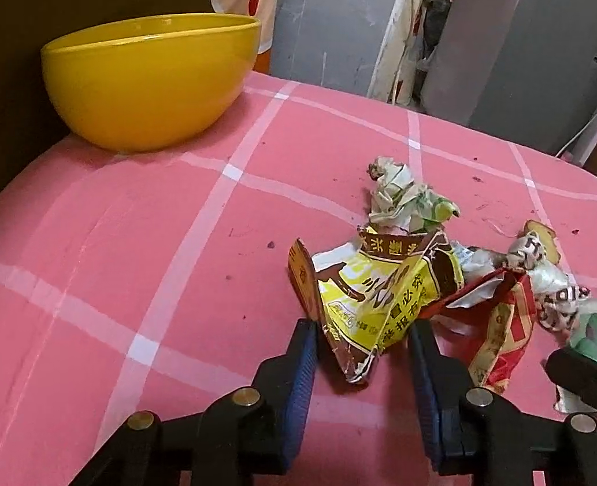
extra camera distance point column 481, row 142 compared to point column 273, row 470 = 8 in
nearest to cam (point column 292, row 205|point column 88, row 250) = point column 88, row 250
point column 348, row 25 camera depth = 21 in
